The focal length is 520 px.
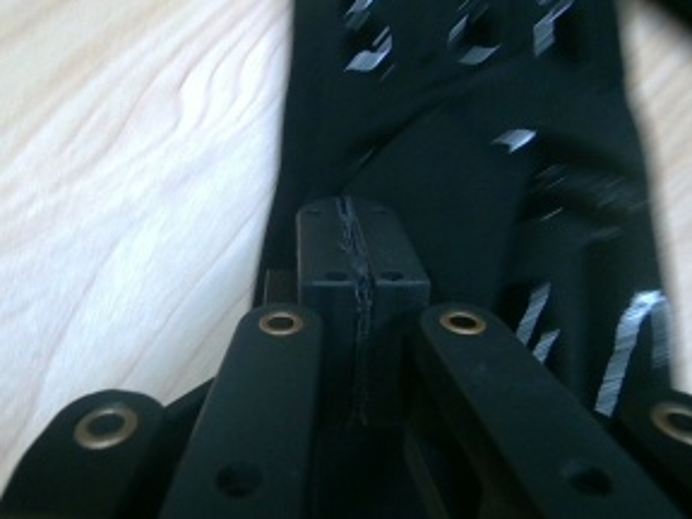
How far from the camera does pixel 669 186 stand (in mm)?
150

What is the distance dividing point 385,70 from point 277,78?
3.1cm

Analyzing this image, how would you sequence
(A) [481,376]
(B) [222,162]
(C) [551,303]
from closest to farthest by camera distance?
(A) [481,376] → (C) [551,303] → (B) [222,162]

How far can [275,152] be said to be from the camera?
136 millimetres

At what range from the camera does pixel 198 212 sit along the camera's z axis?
13.1 centimetres

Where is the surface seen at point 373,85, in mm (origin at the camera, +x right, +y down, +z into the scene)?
(7, -45, 135)

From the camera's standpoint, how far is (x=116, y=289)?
122mm

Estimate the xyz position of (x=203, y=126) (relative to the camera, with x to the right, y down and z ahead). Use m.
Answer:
(-0.039, -0.036, 0.139)

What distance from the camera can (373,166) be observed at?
0.13 m

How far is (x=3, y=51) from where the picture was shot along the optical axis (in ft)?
0.46

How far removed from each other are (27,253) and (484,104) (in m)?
0.12

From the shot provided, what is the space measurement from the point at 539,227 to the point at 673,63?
86 mm

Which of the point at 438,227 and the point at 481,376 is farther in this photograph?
the point at 438,227

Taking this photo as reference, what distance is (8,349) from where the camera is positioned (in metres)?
0.12

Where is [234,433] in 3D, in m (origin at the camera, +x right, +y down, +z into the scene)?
(-0.012, 0.019, 0.055)

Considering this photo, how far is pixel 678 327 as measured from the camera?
137 mm

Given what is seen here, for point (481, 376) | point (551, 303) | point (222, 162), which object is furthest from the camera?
point (222, 162)

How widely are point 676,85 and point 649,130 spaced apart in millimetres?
20

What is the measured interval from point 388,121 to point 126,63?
0.08 metres

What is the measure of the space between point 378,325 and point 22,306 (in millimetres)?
89

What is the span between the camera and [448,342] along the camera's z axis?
0.236 feet

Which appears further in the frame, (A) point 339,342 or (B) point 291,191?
(B) point 291,191

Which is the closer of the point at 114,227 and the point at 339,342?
the point at 339,342
